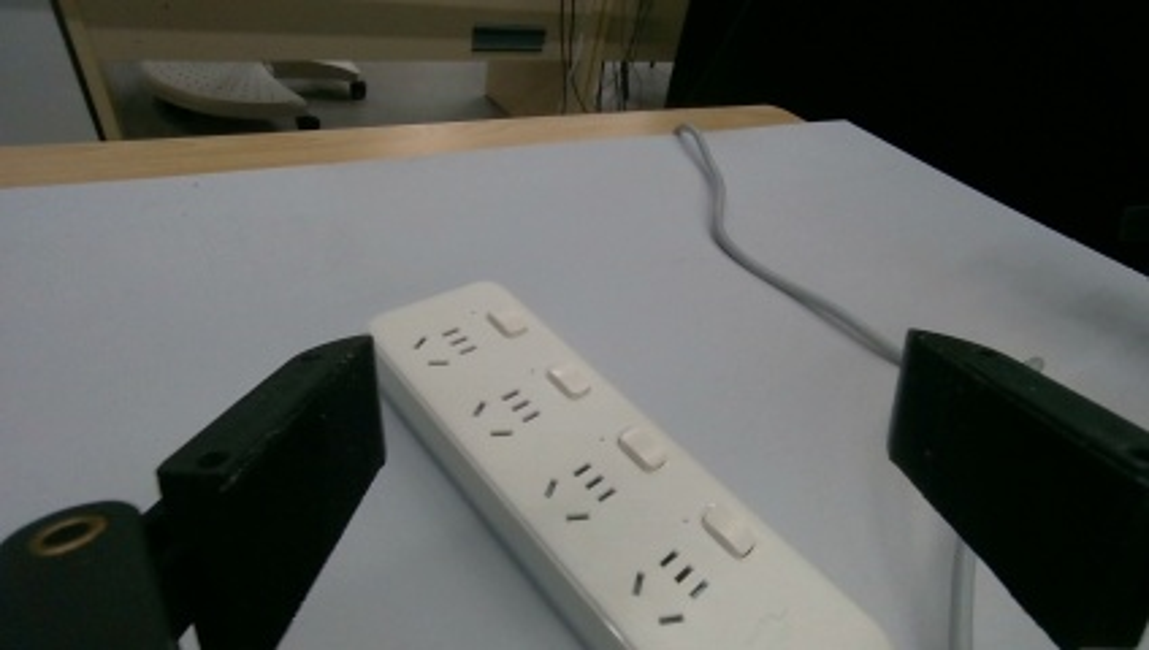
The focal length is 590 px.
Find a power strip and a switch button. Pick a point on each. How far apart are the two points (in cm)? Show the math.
Power strip: pixel (665, 570), depth ≈ 18.6 cm
Switch button: pixel (724, 524), depth ≈ 20.1 cm
Difference across the image ≈ 2.5 cm
Depth difference = 20.1 - 18.6 = 1.5 cm
Distance = √(difference across the image² + depth difference²) = √(2.5² + 1.5²) = 2.9 cm
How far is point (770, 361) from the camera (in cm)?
32.5
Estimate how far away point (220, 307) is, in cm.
27.7
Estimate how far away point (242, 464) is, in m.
0.063
